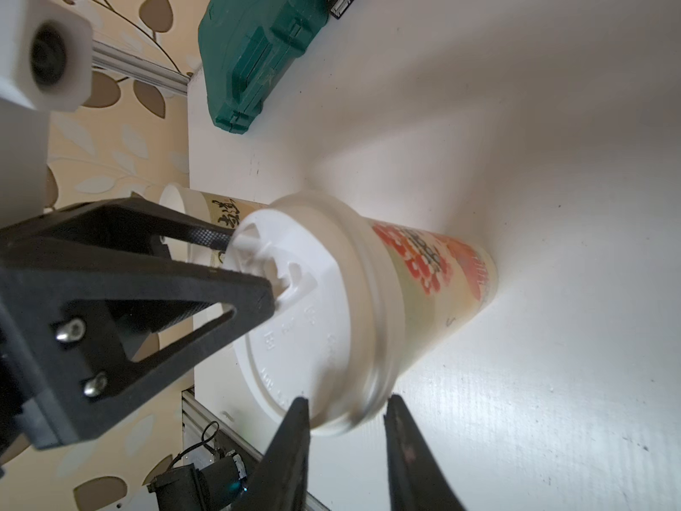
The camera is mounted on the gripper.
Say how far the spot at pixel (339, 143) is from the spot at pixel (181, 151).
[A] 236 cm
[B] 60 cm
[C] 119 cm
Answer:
B
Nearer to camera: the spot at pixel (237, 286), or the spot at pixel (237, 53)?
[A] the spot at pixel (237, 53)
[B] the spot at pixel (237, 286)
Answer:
B
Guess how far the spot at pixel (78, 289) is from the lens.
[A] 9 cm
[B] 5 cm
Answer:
A
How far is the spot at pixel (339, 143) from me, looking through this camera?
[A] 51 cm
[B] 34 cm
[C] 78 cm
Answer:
B
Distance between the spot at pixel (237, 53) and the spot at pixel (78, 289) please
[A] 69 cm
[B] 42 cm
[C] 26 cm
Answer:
B
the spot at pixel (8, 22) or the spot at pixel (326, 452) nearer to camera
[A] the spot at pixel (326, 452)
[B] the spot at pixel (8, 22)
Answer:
B
